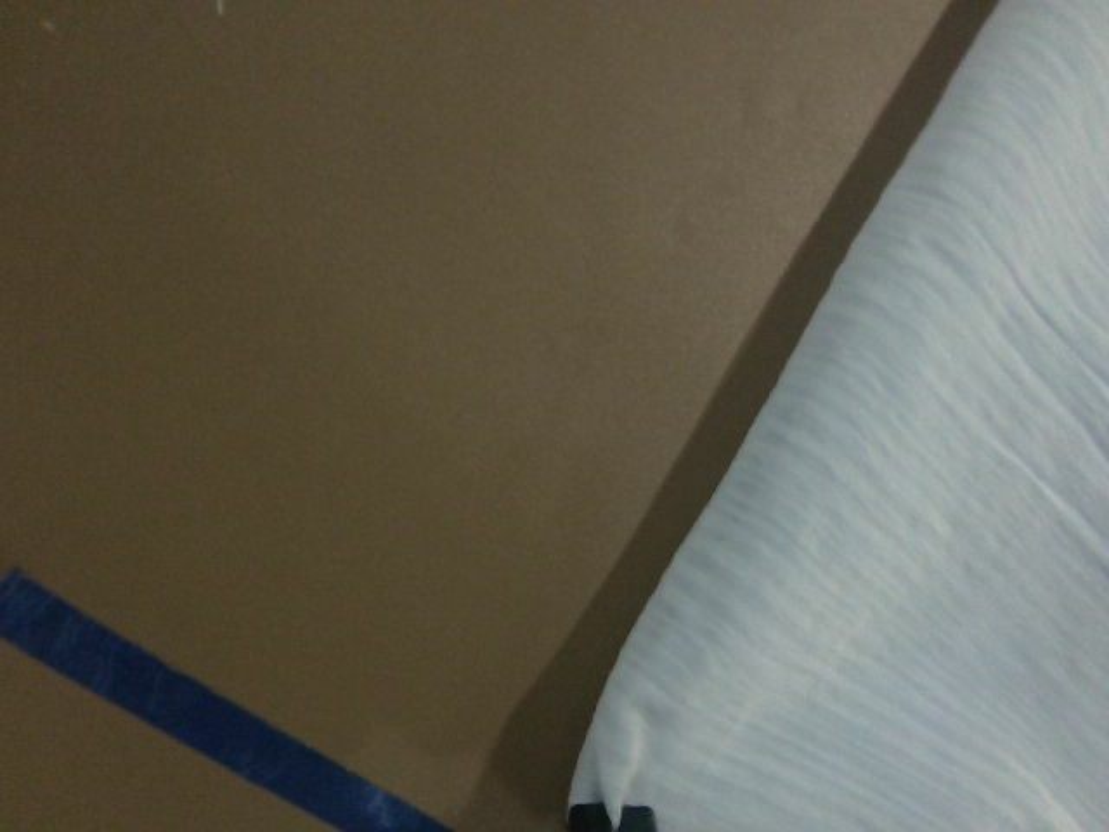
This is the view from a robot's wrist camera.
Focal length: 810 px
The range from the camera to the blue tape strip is 13.4cm.
